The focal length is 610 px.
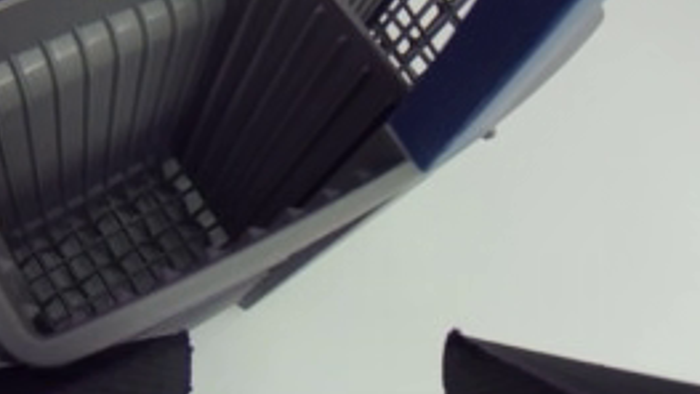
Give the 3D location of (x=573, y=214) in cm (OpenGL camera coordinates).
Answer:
(10.8, -0.8, -27.8)

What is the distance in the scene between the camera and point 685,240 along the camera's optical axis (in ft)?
1.02

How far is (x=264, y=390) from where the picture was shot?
0.626 feet

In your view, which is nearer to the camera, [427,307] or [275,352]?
[275,352]

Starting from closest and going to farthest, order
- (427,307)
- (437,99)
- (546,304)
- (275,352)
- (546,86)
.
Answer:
1. (437,99)
2. (275,352)
3. (427,307)
4. (546,304)
5. (546,86)

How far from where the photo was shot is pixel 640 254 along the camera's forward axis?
0.949ft

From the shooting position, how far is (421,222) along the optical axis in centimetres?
24.0

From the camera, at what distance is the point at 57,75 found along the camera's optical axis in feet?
0.37

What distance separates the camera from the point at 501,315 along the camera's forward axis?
0.786 feet

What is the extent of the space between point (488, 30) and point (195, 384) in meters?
0.15

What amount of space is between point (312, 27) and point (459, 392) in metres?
0.08

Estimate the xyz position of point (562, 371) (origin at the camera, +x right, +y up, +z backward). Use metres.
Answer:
(0.030, -0.025, -0.080)

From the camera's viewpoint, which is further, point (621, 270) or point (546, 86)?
point (546, 86)

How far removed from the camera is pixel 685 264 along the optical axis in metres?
0.30

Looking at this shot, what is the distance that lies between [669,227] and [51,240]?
30.6 centimetres

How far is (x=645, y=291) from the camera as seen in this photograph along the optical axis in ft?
0.93

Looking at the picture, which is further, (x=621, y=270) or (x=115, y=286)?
(x=621, y=270)

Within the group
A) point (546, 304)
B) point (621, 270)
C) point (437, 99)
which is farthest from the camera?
point (621, 270)

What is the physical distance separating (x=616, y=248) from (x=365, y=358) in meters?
0.15

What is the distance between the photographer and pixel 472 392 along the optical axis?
0.10 m

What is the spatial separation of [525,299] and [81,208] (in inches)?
7.01

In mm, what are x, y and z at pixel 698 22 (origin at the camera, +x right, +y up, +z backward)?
(291, 143, -429)
